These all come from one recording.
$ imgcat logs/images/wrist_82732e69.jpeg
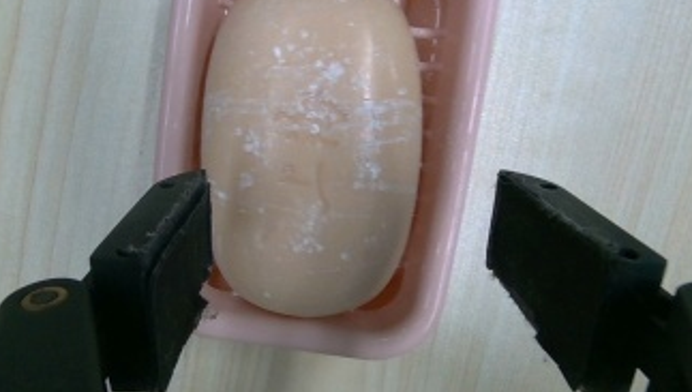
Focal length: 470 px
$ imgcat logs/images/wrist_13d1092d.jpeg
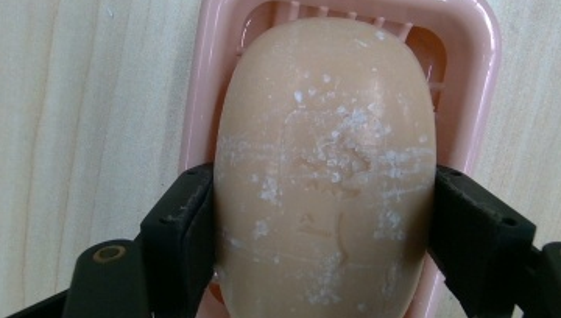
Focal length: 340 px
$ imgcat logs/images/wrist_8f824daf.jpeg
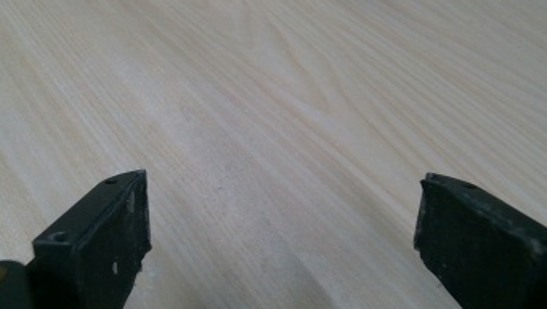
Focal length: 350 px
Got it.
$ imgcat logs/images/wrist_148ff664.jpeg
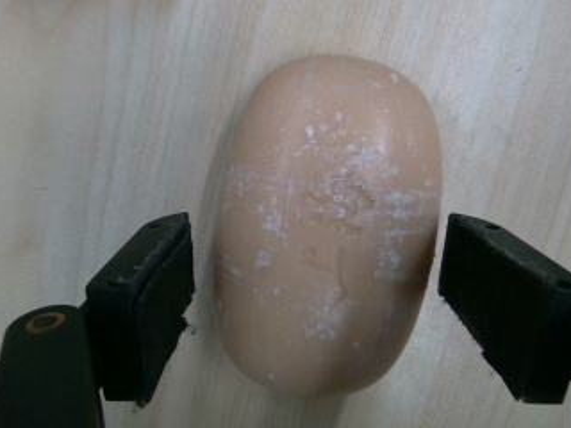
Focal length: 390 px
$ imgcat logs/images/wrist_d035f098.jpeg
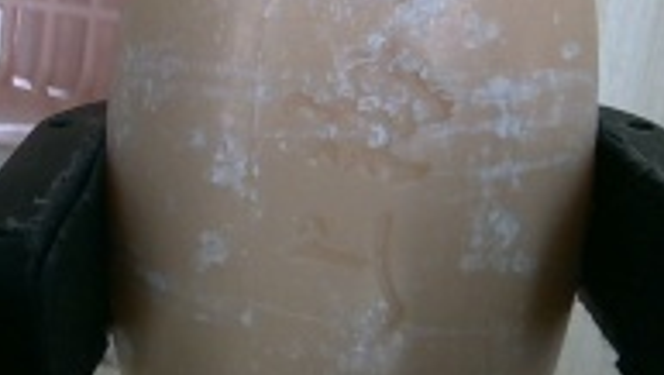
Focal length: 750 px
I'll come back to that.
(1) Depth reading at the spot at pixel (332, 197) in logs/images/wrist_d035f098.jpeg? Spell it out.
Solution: Seven centimetres
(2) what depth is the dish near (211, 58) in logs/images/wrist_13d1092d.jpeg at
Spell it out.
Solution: Ten centimetres
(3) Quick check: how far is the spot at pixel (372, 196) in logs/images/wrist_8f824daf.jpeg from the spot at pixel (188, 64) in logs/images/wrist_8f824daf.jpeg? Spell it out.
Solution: Eleven centimetres
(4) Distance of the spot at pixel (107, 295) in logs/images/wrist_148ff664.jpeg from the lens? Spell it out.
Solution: Six centimetres
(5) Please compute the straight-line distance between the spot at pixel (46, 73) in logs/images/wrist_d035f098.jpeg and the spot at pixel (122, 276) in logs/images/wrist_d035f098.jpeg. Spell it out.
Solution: Nine centimetres
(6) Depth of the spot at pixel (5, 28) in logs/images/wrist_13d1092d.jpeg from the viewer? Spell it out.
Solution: Twelve centimetres
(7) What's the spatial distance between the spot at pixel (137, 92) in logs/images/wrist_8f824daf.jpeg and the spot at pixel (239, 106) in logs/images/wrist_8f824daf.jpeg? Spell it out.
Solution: Five centimetres
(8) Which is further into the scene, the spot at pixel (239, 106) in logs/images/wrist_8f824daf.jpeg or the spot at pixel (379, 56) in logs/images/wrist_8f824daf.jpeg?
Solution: The spot at pixel (379, 56) in logs/images/wrist_8f824daf.jpeg
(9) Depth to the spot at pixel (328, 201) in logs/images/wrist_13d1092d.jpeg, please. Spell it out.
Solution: Seven centimetres
